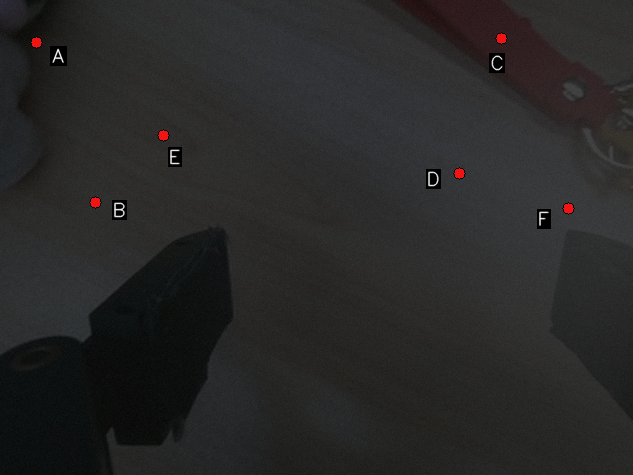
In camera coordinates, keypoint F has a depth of 0.122 m.
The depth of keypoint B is 0.134 m.
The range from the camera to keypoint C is 0.124 m.
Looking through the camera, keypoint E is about 0.135 m away.
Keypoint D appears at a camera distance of 0.127 m.
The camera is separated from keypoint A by 0.143 m.
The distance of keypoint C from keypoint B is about 0.131 m.
